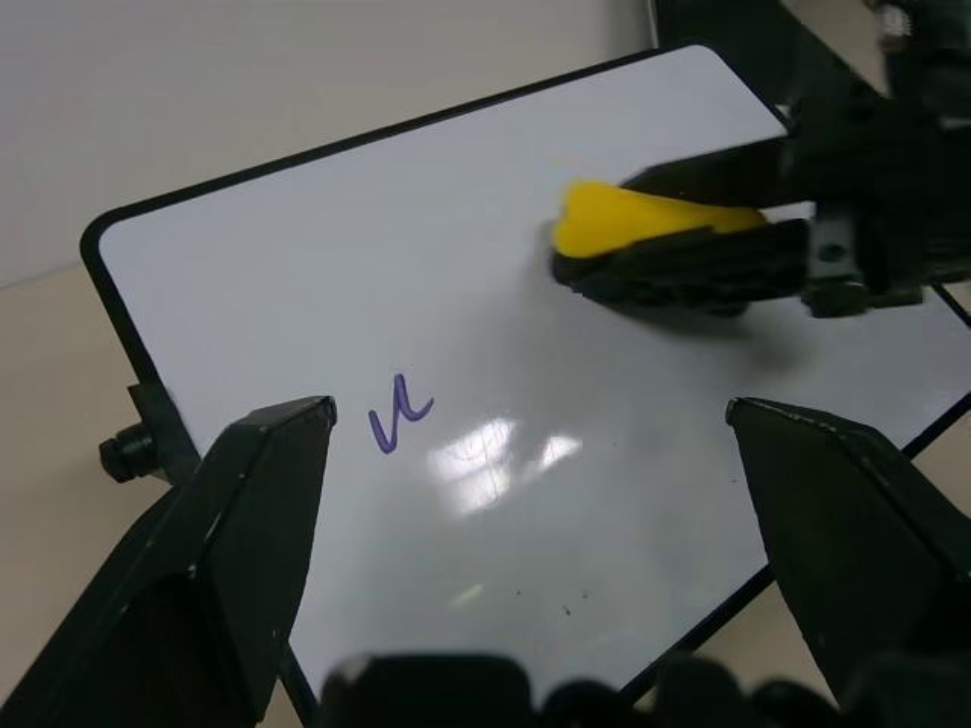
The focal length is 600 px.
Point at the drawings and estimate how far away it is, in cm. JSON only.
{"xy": [401, 408], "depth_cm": 16.5}
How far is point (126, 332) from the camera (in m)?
0.16
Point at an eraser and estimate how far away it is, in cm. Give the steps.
Position in the image: (645, 220)
Endpoints: (557, 219), (765, 219)
Apparent size = 765 − 557 = 208 px
Actual size ≈ 6.4 cm
Distance = focal length × actual size ÷ apparent size = 600 × 6.4 ÷ 208 = 18.5 cm
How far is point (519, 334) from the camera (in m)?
0.18
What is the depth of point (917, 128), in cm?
14.6
